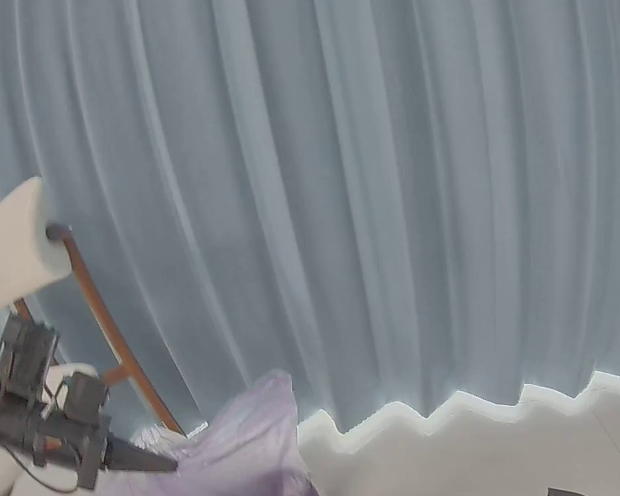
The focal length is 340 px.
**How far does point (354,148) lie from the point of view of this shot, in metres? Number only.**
0.65

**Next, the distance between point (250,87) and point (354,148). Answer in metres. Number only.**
0.22

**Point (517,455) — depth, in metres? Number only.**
0.56

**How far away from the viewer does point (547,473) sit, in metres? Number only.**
0.49

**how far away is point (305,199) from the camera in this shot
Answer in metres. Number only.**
0.72

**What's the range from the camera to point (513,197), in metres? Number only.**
0.60

